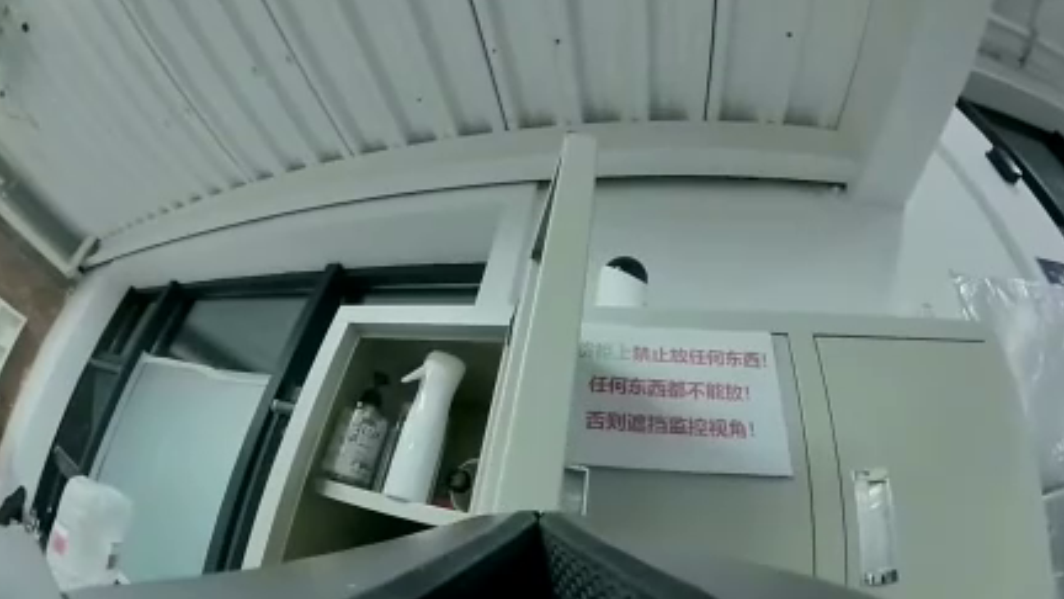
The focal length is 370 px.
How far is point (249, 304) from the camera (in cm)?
193.3
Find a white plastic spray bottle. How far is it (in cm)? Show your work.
Pixel: (422, 417)
Edges: (402, 498), (441, 350)
Size in the image = √((441 - 402)² + (498 - 350)²) = 153 px
Physical size ≈ 19.4 cm
Distance = focal length · physical size / size in the image = 370 · 19.4 / 153 = 46.9 cm
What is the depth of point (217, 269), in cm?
188.4
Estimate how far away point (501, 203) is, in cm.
124.6
